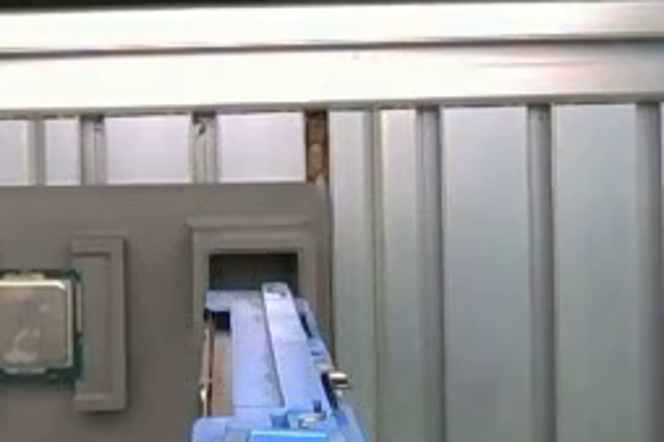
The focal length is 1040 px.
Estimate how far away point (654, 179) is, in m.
0.371
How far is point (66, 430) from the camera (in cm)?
35.9
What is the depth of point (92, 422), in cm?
35.9
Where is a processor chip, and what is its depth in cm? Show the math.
Location: (24, 309)
Opposite edges: (26, 273), (26, 377)
Size in pixels = 377 - 273 = 104 px
Actual size ≈ 3.5 cm
Depth = focal length × actual size / size in pixels = 1040 × 3.5 / 104 = 35.0 cm
